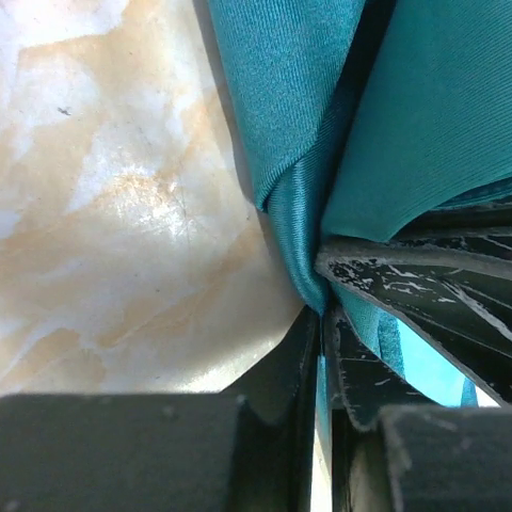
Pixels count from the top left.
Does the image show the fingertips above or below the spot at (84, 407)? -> above
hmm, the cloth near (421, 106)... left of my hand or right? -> right
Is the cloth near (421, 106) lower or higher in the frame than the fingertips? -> higher
